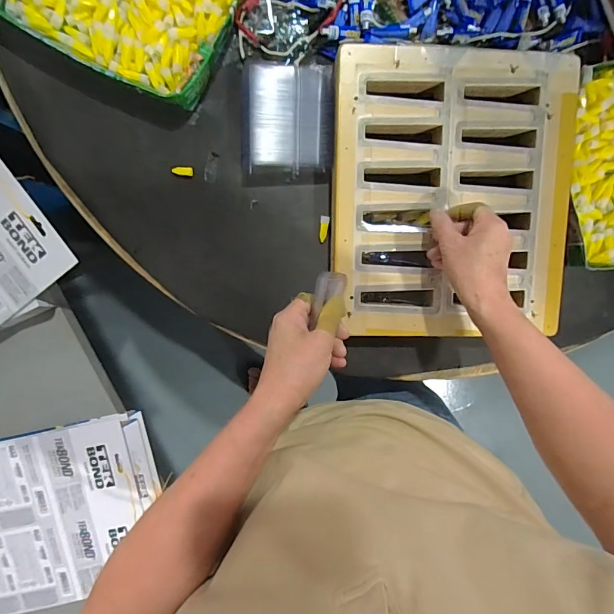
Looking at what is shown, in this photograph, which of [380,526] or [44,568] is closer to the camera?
[380,526]

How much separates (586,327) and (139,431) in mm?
634

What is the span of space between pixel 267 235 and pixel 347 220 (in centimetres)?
10.8

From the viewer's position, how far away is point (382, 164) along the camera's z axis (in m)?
0.48

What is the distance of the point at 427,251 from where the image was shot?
487 millimetres

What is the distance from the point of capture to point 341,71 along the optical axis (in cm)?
45.8

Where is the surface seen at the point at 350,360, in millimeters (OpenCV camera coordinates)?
(59, 73, 543)

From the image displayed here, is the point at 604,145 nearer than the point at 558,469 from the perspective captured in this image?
No

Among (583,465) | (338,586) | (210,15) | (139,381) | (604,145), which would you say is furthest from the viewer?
(139,381)

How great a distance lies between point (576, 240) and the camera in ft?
1.71

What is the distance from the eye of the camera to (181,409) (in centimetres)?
134.1

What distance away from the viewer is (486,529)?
24.1 centimetres

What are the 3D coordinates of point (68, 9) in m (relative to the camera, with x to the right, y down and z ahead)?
(-0.268, -0.334, 0.450)

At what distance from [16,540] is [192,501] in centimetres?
37.1

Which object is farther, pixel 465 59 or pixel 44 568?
pixel 44 568

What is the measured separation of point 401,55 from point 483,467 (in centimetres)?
45.0

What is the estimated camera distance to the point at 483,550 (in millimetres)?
224

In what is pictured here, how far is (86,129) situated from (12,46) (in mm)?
111

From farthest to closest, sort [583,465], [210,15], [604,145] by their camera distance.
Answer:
[604,145] > [210,15] > [583,465]

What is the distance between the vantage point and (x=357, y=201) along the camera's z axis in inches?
18.84

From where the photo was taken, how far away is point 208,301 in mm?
523

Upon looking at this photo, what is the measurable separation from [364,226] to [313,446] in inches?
10.24

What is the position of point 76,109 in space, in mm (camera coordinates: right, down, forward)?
(-277, -236, 480)
